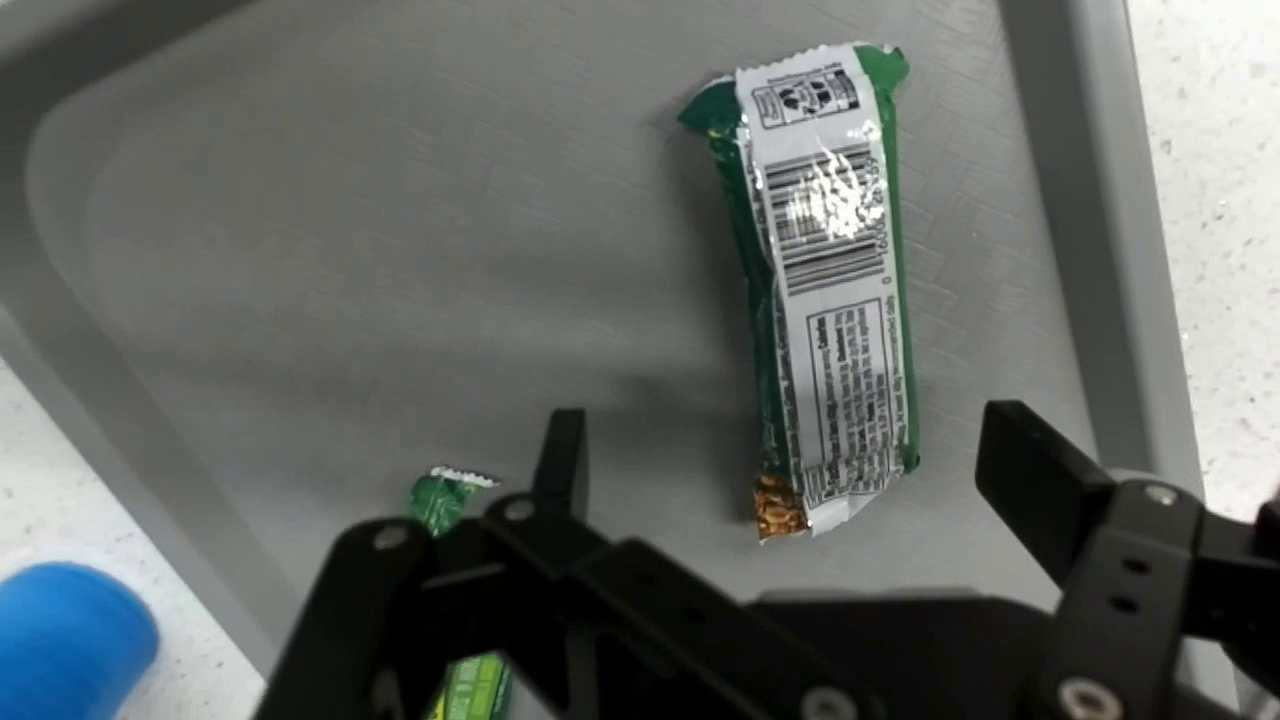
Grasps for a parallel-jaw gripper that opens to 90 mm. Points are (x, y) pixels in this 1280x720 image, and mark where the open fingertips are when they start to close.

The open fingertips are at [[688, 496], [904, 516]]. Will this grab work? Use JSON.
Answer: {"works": false, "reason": "slips"}

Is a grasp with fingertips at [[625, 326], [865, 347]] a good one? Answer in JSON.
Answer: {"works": false, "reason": "finger_hits_object"}

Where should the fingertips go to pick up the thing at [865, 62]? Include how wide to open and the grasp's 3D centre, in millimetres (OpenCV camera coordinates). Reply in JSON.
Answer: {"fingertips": [[710, 329], [942, 304]], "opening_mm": 63, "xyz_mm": [49, -9, 202]}

